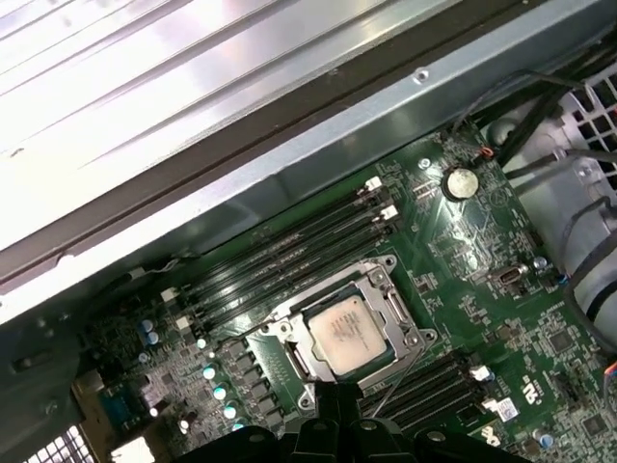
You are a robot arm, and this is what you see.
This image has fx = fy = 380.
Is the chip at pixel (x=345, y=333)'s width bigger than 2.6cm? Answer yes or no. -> Yes
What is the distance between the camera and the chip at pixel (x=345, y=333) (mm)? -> 246mm
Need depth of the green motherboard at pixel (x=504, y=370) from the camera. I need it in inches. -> 9.9in
